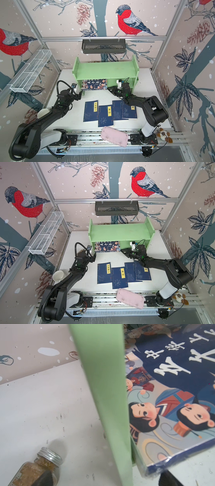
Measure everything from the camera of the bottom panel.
fingertip-to-spice bottle at x=39, y=468 distance ... 0.155 metres
